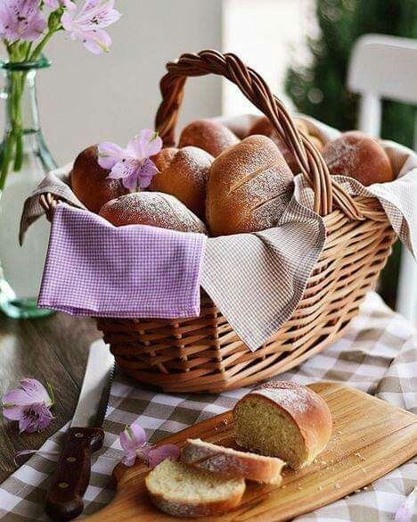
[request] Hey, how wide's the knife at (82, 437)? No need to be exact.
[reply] I'd put it at 34 mm.
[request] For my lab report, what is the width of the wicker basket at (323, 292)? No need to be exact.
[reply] Around 359 mm, I'd say.
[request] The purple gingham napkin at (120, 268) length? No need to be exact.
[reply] That's around 149 mm.
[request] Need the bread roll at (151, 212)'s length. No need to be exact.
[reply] I'd guess 105 mm.
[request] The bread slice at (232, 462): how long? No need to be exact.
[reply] Somewhere around 92 mm.
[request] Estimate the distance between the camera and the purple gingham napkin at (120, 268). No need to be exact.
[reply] Maybe 1155 mm.
